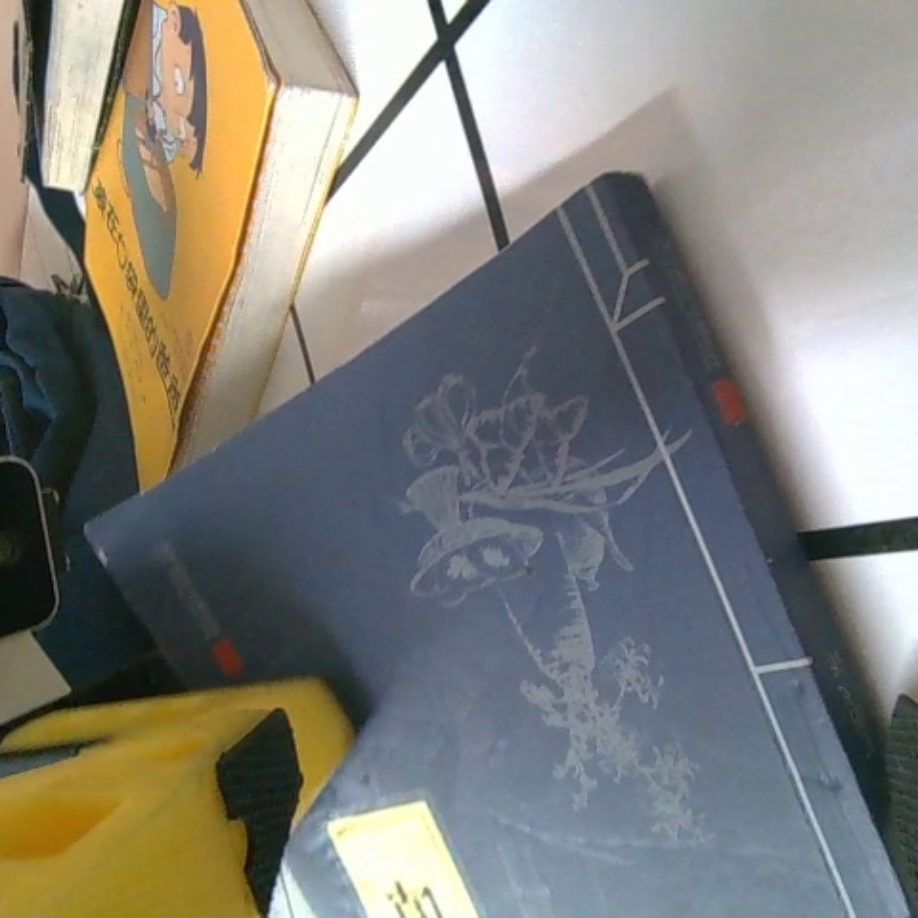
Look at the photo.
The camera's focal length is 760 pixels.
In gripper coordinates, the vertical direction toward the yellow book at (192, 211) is up.
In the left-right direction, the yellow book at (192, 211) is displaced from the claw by 4.2 inches to the left.
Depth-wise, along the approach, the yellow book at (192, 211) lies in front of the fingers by 5.8 inches.
